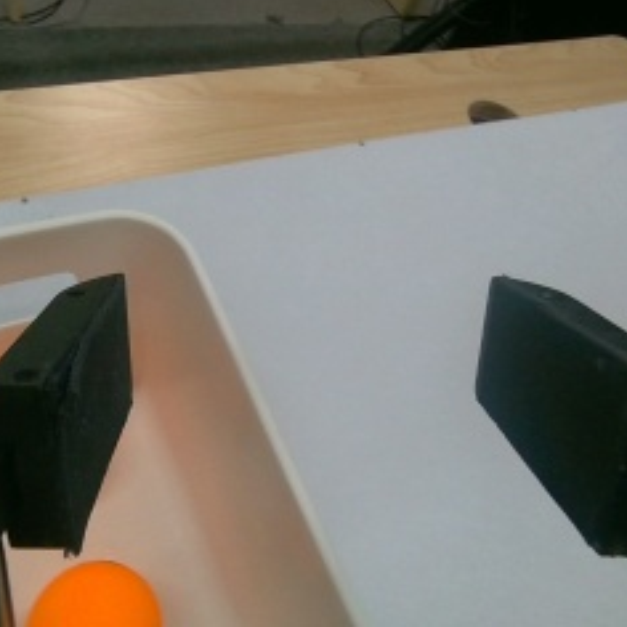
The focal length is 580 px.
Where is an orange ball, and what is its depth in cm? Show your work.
Pixel: (96, 596)
Opposite edges: (41, 593), (152, 593)
Apparent span = 152 − 41 = 111 px
Physical span ≈ 3.3 cm
Depth = focal length × physical span / apparent span = 580 × 3.3 / 111 = 17.2 cm
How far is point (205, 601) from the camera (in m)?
0.203
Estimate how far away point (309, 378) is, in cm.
26.5
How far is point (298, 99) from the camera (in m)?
0.402
